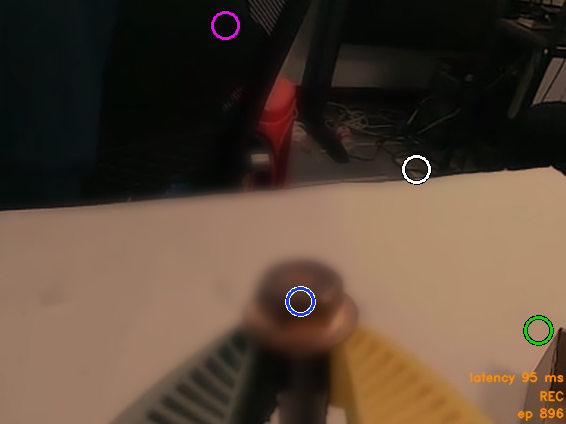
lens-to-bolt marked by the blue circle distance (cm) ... 11.7
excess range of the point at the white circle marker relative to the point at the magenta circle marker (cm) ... 145.8
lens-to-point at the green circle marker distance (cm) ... 56.4
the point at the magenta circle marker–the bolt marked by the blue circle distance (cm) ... 70.1
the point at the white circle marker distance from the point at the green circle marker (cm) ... 170.3
